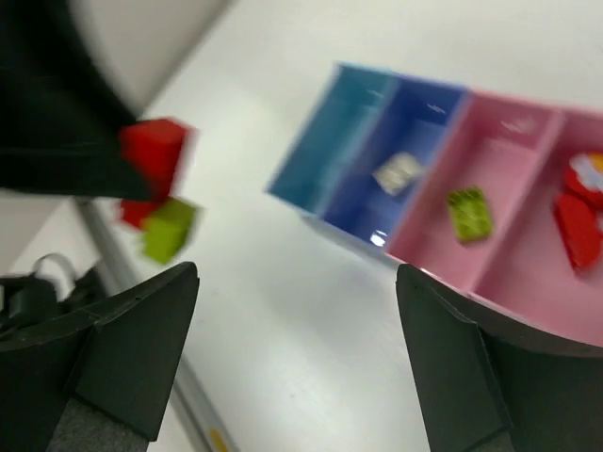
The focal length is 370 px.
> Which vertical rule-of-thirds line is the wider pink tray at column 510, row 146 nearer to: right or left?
right
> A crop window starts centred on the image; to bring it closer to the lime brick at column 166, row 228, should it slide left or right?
left
